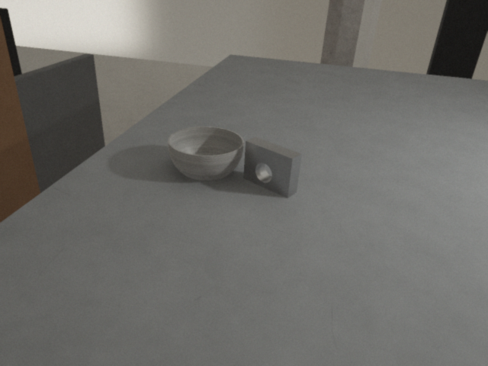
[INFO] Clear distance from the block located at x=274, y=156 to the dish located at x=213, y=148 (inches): 0.3 inches
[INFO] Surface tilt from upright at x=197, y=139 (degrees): 13°
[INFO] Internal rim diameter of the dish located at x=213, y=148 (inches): 4.5 inches
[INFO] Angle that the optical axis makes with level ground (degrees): 29°
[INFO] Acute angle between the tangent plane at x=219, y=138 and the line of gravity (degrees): 9°
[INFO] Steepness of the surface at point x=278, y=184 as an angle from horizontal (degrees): 90°
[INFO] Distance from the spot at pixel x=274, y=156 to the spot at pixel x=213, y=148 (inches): 6.0 inches
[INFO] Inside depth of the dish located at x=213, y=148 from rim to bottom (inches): 1.7 inches
